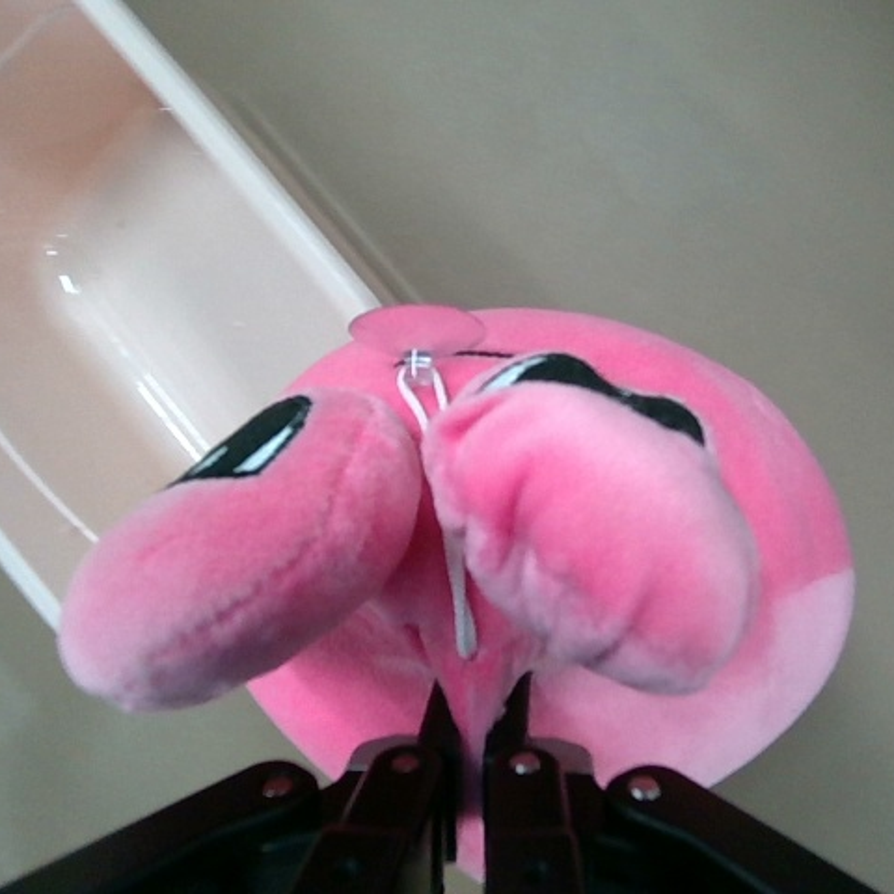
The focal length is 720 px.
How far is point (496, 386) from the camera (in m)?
0.134
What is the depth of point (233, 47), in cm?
45.9
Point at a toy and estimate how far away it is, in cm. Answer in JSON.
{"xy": [487, 498], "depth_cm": 11.5}
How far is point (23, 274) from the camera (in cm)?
48.6
